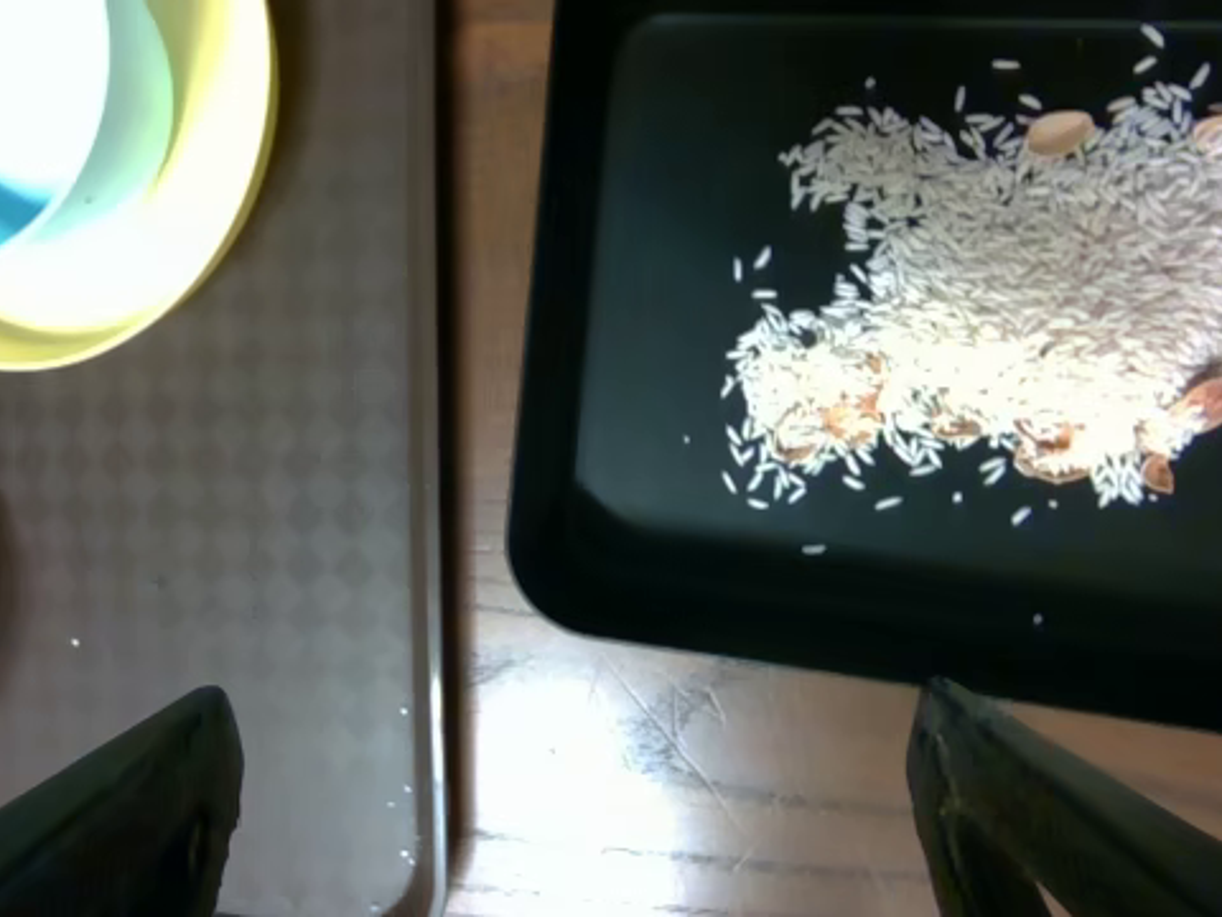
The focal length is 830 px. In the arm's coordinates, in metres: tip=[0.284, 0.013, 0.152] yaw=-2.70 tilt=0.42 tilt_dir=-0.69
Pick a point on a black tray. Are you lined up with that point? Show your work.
Black tray: at (1185, 610)
Spot straight below the gripper: (657, 541)
Offset right in the picture ≈ 0.146 m
Offset up in the picture ≈ -0.014 m
Picture right, in the arm's axes = (cos(yaw), sin(yaw)) = (cos(-2.70), sin(-2.70)) = (-0.904, -0.427)
Picture up, in the arm's axes = (-sin(yaw), cos(yaw)) = (0.427, -0.904)
Move = offset right × picture right + offset up × picture up = 0.146 × (-0.904, -0.427) + (-0.014) × (0.427, -0.904) = (-0.138, -0.050) m
New position = tip + move = (0.284, 0.013) + (-0.138, -0.050) = (0.146, -0.037) m
Distance to move = √((-0.138)² + (-0.050)²) = 0.147 m
Lined up (within 0.02 m)? 0.147 ≥ 0.02, so no
